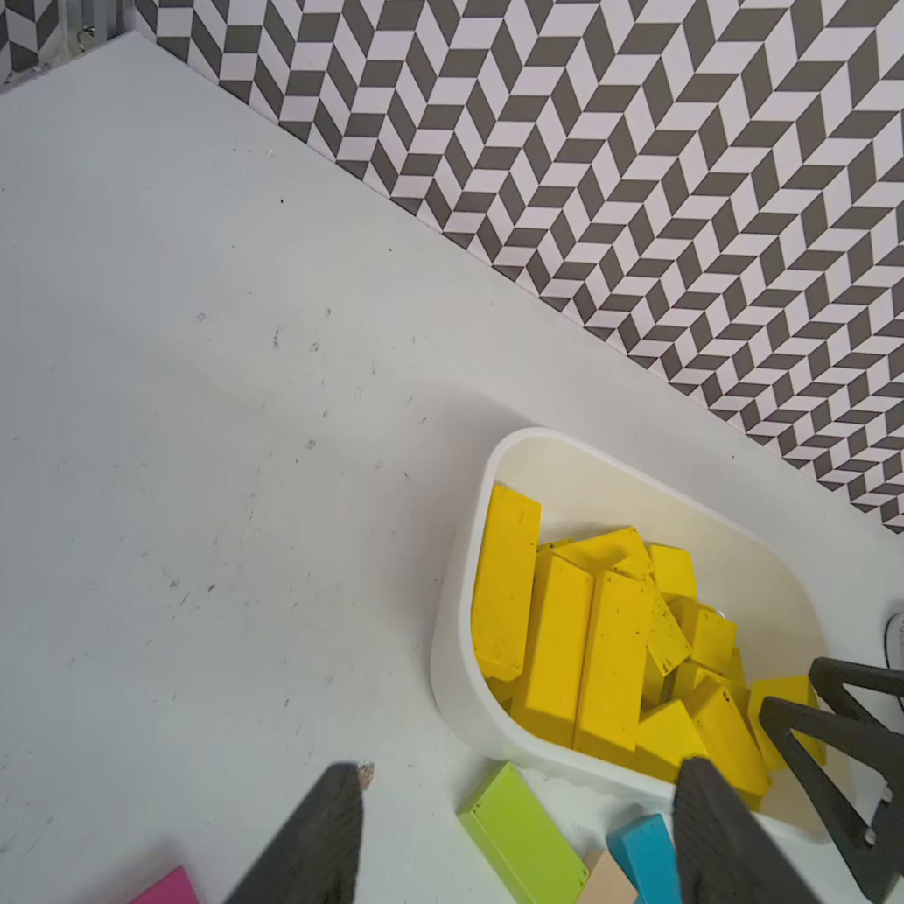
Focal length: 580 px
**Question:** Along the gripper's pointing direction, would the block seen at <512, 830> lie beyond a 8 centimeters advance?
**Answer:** Yes

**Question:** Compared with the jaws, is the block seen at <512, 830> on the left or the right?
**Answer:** Pretty sure it's right.

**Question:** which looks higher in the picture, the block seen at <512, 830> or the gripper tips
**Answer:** The gripper tips are higher in the picture.

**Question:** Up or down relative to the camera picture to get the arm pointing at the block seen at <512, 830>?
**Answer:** Needs to go down.

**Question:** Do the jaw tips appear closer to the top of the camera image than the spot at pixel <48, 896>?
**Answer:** Yes.

